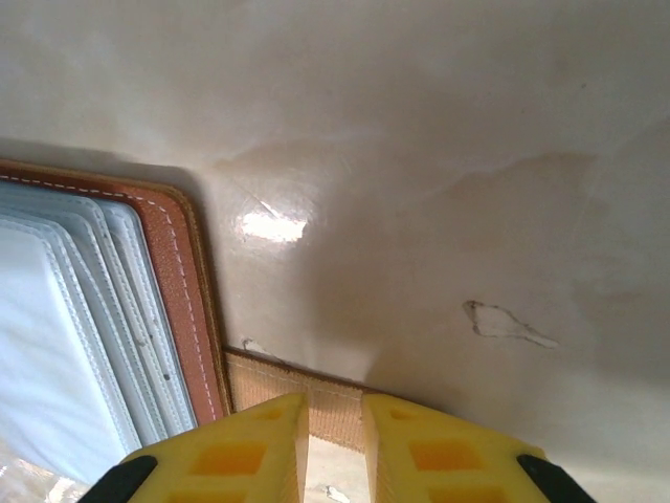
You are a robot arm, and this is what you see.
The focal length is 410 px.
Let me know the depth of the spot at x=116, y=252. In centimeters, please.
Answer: The spot at x=116, y=252 lies at roughly 7.9 centimeters from the camera.
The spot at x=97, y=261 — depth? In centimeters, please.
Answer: In camera coordinates, the spot at x=97, y=261 has a depth of 7.8 centimeters.
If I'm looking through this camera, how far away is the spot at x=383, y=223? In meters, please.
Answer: The spot at x=383, y=223 lies at roughly 0.068 meters from the camera.
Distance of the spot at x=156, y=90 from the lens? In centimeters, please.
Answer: The z-distance from the camera to the spot at x=156, y=90 is 6.8 centimeters.
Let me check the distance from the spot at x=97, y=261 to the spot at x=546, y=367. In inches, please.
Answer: Taking depth into account, the spot at x=97, y=261 and the spot at x=546, y=367 are 3.4 inches apart.
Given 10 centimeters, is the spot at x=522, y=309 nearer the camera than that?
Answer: Yes.
